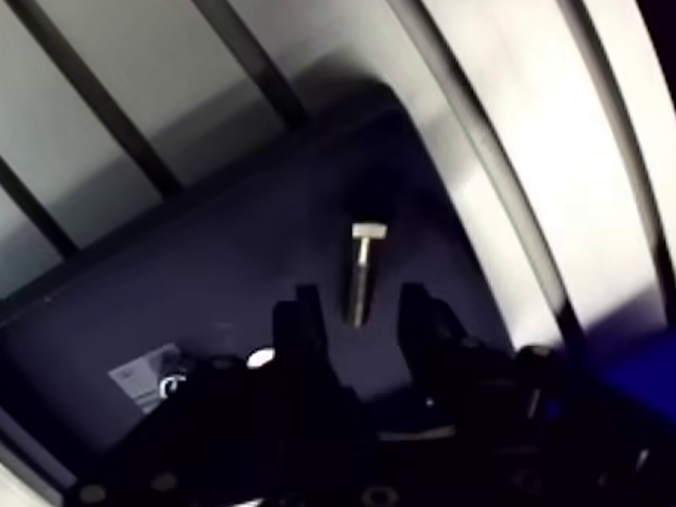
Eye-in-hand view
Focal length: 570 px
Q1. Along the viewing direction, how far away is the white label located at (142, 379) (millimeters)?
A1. 221 mm

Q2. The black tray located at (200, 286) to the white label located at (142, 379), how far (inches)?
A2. 2.1 in

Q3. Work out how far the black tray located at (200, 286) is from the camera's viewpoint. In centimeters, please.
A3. 20.1 cm

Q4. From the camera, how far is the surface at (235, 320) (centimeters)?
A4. 20.9 cm

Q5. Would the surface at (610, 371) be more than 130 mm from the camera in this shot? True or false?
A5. True

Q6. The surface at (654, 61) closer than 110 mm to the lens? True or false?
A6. False

